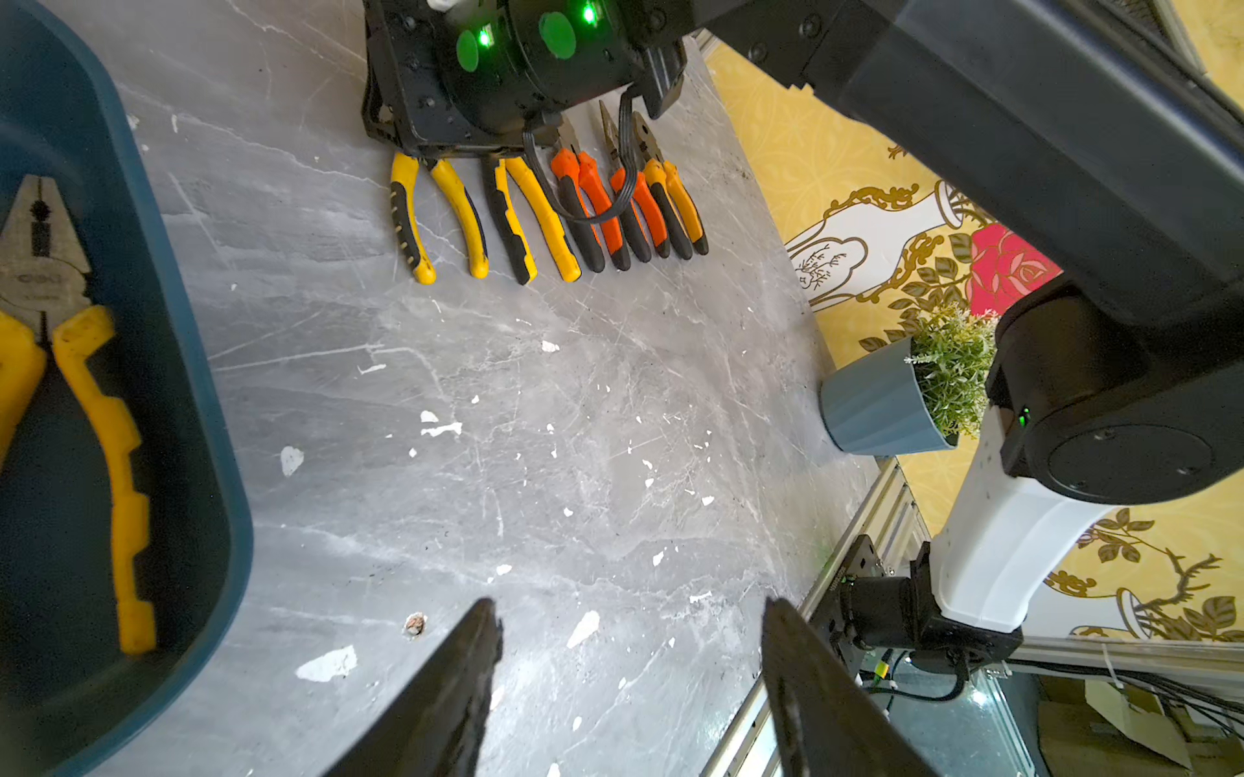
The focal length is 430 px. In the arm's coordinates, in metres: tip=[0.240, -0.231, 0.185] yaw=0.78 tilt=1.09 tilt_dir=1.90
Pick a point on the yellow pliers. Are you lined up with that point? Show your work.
Yellow pliers: pixel (442, 171)
Going straight down, the gripper lands at: (399, 610)
Offset right in the image ≈ -0.031 m, ignoring height (the point only appears right of the landing spot because of the viewpoint)
Offset up in the image ≈ 0.252 m
Image right, in the arm's axes = (cos(yaw), sin(yaw)) = (cos(0.78), sin(0.78)) = (0.711, 0.703)
Image up, in the arm's axes = (-sin(yaw), cos(yaw)) = (-0.703, 0.711)
Move = offset right × image right + offset up × image up = -0.031 × (0.711, 0.703) + 0.252 × (-0.703, 0.711) = (-0.199, 0.157) m
Target = tip + move = (0.240, -0.231) + (-0.199, 0.157) = (0.041, -0.074) m
Length of the move = √((-0.199)² + 0.157²) = 0.253 m
Lined up (within 0.02 m)? 0.253 ≥ 0.02, so no
